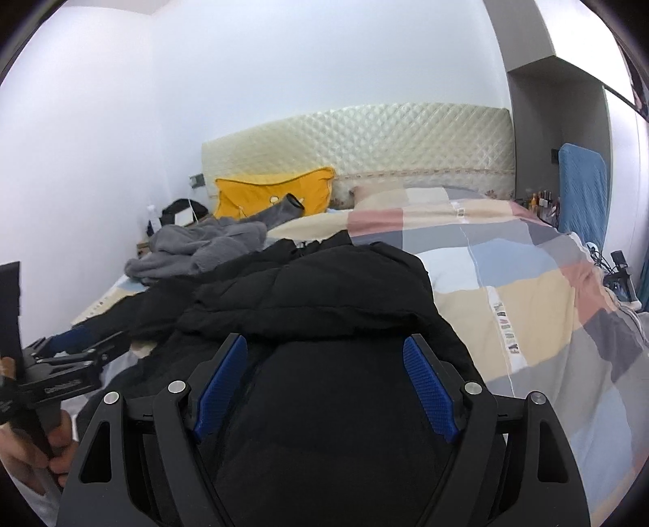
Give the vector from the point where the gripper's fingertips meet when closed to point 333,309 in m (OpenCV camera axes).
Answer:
(0.014, 0.016, 0.200)

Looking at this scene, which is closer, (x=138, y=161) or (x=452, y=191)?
(x=452, y=191)

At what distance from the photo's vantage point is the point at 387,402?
0.23m

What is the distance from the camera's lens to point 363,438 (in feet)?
0.63

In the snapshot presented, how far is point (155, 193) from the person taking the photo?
1405 millimetres

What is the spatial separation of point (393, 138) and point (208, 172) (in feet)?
3.39

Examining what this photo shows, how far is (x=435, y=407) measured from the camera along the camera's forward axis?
7.3cm

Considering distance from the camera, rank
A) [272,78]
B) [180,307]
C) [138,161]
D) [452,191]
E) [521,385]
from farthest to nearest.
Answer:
[138,161] → [272,78] → [452,191] → [180,307] → [521,385]

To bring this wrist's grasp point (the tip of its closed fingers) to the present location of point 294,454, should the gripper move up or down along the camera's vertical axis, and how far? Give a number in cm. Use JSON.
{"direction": "down", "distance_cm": 12.5}

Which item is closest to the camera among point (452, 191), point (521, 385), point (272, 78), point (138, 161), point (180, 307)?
point (521, 385)

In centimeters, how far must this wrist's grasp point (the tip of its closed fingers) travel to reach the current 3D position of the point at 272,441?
14.0

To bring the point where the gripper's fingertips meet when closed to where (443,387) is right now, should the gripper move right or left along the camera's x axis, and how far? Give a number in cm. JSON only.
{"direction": "right", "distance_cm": 4.2}

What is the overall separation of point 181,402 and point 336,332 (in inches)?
10.47

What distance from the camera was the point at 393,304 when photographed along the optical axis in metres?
0.31

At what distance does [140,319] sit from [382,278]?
0.49 meters

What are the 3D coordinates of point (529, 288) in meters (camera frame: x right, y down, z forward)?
(0.446, 0.039, 0.398)

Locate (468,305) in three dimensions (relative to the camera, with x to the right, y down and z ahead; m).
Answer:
(0.279, 0.067, 0.413)

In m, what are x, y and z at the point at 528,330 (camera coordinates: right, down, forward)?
(0.353, 0.103, 0.308)

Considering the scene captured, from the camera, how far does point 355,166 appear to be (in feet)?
3.65

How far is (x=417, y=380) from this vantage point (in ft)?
0.31

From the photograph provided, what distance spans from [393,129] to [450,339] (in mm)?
1043

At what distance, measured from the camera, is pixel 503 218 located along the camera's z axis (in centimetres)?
66.9

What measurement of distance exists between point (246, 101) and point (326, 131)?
0.54m

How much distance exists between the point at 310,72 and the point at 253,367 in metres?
1.35

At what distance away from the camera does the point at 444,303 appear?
17.08 inches

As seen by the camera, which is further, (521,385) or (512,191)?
(512,191)

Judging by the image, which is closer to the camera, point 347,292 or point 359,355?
point 359,355
